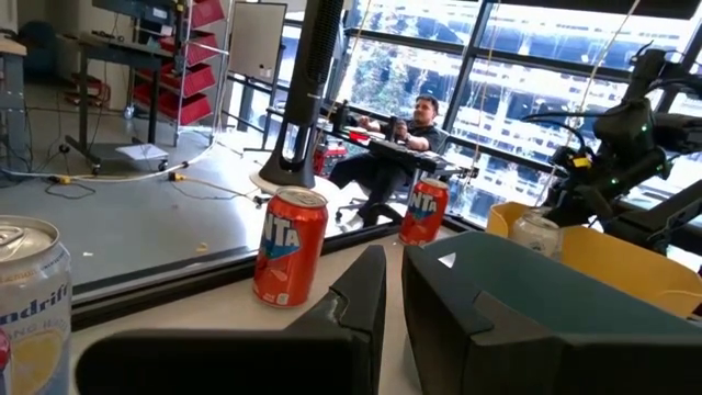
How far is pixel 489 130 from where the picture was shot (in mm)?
3249

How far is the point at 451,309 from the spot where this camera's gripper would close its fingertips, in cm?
4.4

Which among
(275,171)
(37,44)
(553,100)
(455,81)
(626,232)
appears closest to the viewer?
(626,232)

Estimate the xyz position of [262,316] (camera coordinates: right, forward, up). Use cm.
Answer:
(-9.6, 37.1, -12.1)

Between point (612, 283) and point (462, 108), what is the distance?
301.0 cm

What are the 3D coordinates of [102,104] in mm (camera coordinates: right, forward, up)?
(-2893, 4034, 1104)

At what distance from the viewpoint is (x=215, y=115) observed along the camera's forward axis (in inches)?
170.11

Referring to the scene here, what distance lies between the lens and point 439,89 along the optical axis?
3.460 m

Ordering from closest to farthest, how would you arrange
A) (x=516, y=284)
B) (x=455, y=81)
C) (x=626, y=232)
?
1. (x=516, y=284)
2. (x=626, y=232)
3. (x=455, y=81)

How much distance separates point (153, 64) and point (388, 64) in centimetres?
220.0

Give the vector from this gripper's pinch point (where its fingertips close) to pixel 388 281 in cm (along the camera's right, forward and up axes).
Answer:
(3.9, 40.0, -9.7)

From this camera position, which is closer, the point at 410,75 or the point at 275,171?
the point at 275,171

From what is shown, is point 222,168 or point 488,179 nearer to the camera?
point 488,179

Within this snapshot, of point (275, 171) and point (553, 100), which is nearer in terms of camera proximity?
point (275, 171)

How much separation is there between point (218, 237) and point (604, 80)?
3145 millimetres

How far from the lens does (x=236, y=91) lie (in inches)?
180.24

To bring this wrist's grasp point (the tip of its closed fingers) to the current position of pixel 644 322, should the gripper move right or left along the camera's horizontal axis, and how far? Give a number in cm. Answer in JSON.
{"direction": "right", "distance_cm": 17.0}

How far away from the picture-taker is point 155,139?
3.839 metres

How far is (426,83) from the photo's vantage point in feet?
11.555

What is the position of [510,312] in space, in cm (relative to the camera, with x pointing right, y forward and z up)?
(2.9, 6.5, -2.1)

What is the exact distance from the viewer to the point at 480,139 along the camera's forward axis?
329.4 cm

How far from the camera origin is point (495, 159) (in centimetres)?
323.6

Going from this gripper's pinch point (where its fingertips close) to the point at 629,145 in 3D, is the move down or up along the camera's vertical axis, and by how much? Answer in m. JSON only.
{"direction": "up", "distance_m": 0.099}

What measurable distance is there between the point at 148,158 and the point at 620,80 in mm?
3989

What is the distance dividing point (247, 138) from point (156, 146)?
118.2 cm

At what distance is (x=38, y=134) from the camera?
322.7 centimetres

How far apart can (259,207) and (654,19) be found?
3363 millimetres
